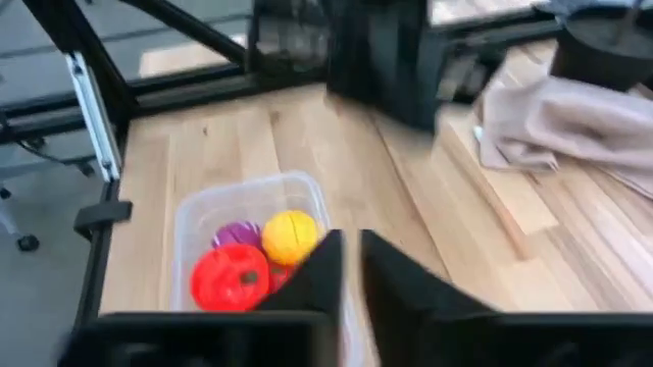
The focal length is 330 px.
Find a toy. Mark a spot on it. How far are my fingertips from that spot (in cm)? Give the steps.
Where the fingertips would meet: pixel (356, 242), depth ~ 10.9 cm
Toy: pixel (230, 276), depth ~ 23.7 cm
Forward = object depth - fingertip depth = 23.7 - 10.9 = 12.8 cm
Right of the fingertips ~ -7.8 cm
Down from the fingertips ~ 4.6 cm
Total distance = sqrt(forward**2 + right**2 + down**2) = sqrt(12.8**2 + (-7.8)**2 + 4.6**2) = 15.7 cm
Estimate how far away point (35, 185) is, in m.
1.445
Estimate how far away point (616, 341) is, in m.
0.037
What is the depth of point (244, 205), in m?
0.308
